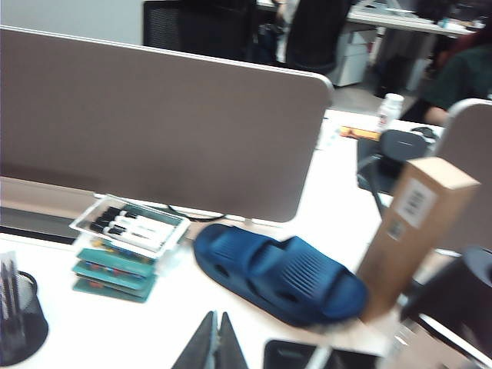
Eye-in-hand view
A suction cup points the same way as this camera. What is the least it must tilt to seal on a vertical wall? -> 35 degrees
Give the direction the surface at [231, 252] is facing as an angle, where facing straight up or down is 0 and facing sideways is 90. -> 27 degrees
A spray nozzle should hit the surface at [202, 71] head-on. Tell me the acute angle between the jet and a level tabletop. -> 2 degrees
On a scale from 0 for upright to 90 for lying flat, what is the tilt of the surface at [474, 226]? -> 1 degree
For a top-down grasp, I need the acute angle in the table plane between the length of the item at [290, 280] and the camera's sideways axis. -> 31 degrees
